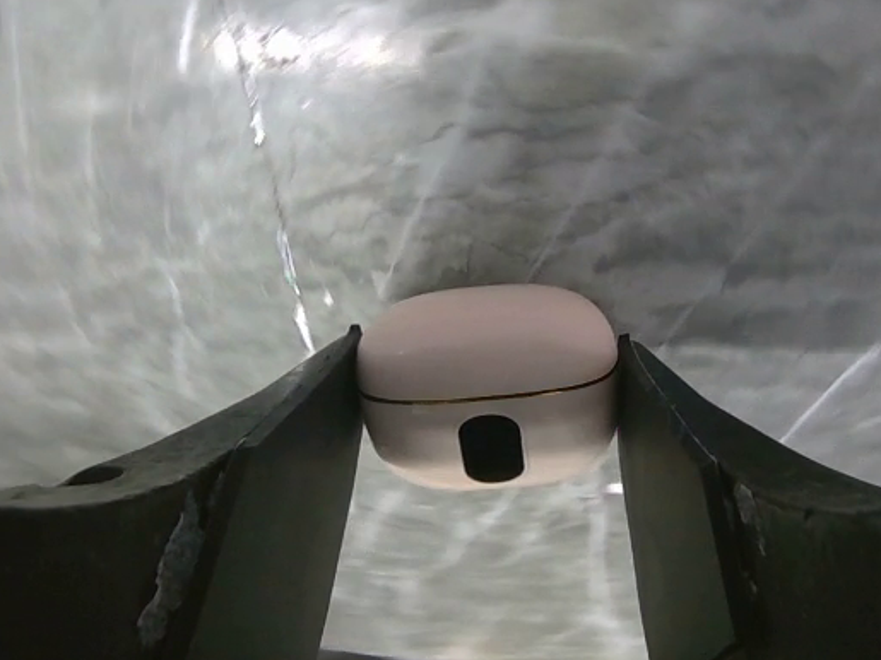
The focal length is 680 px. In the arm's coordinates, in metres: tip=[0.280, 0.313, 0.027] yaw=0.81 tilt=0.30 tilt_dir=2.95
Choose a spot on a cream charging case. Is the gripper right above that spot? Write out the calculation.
Cream charging case: pixel (488, 382)
Spot straight below the gripper: (489, 351)
Gap right in the image ~ 0.004 m
Gap up in the image ~ 0.008 m (measured parallel to the ground, though from here the point appears below the landing spot)
Image right, in the arm's axes = (cos(yaw), sin(yaw)) = (cos(0.81), sin(0.81)) = (0.689, 0.724)
Image up, in the arm's axes = (-sin(yaw), cos(yaw)) = (-0.724, 0.689)
Move = gap right * image right + gap up * image up = 0.004 * (0.689, 0.724) + 0.008 * (-0.724, 0.689) = (-0.003, 0.008) m
New position = tip + move = (0.280, 0.313) + (-0.003, 0.008) = (0.277, 0.321) m
Length of the move = sqrt((-0.003)**2 + 0.008**2) = 0.009 m
Lined up (within 0.02 m)? 0.009 < 0.02, so yes
